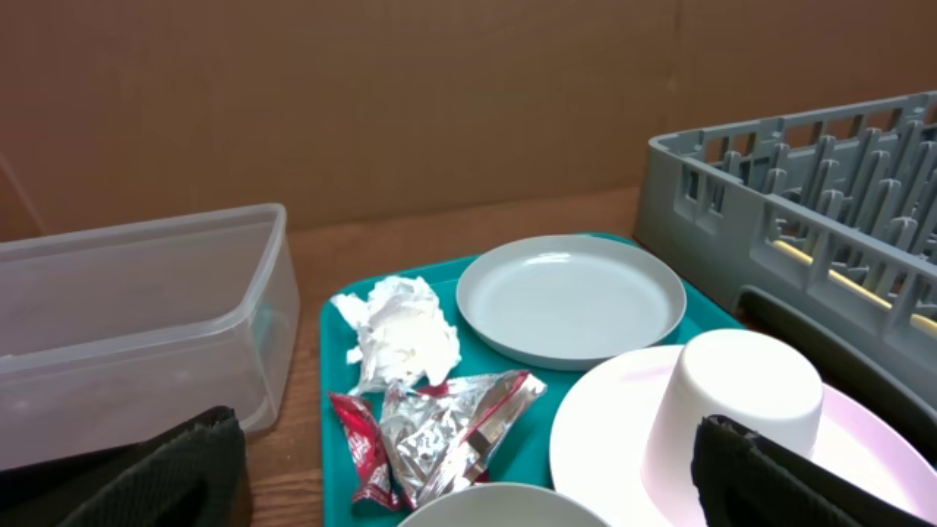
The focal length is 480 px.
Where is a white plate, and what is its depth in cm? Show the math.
Location: (571, 299)
Endpoints: (458, 303), (685, 303)
Size in pixels = 685 − 458 = 227 px
Physical size ≈ 18.4 cm
Depth = focal length × physical size ÷ size in pixels = 480 × 18.4 ÷ 227 = 38.9 cm
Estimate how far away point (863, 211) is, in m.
0.489
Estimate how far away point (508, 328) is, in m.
0.389
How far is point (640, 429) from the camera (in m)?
0.287
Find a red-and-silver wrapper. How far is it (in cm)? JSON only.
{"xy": [447, 422], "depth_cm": 27.5}
